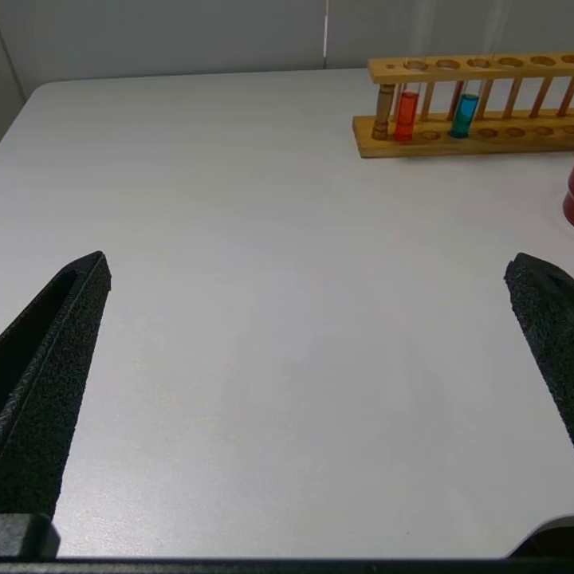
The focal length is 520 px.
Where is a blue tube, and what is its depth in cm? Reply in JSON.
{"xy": [468, 100], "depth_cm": 48.5}
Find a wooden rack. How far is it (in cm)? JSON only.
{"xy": [511, 130], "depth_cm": 51.7}
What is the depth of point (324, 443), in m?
0.308
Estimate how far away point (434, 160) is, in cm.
50.3
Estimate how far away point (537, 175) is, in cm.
48.1
